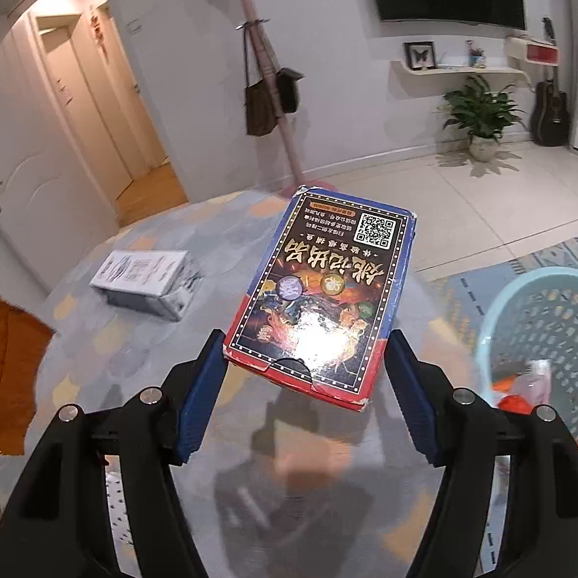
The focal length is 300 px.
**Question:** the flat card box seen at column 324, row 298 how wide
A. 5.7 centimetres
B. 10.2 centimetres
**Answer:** A

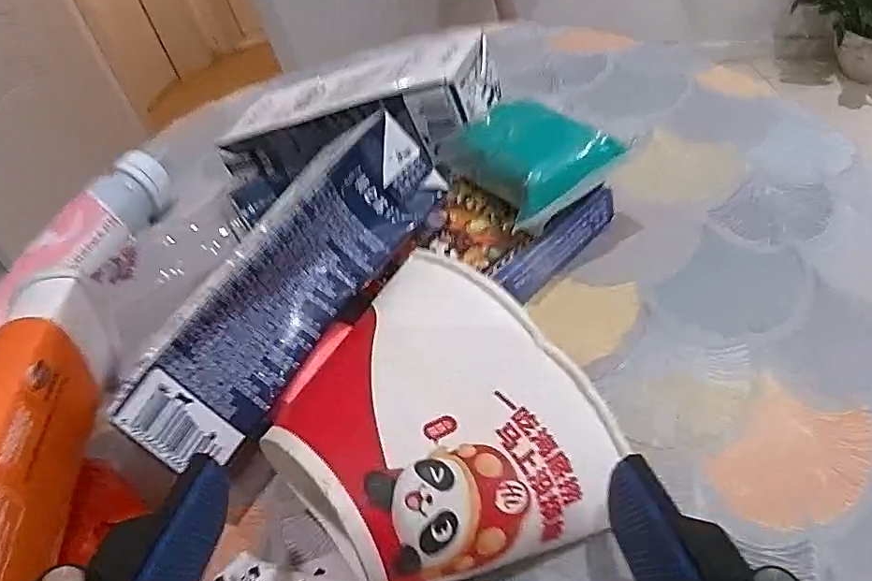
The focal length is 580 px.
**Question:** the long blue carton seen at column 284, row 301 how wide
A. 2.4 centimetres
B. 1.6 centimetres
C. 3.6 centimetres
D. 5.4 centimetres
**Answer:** C

